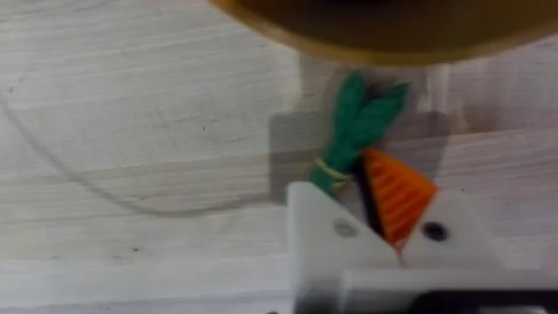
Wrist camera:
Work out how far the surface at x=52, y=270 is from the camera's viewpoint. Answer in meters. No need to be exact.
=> Maybe 0.23 meters.
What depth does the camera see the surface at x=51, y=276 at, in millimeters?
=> Around 235 millimeters.
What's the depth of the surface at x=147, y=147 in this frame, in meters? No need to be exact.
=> That's 0.19 meters.
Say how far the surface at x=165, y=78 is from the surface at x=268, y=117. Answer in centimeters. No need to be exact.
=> Somewhere around 6 centimeters.
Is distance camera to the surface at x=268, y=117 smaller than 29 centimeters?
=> Yes.
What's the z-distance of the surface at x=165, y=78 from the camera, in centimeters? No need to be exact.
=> It's about 17 centimeters away.
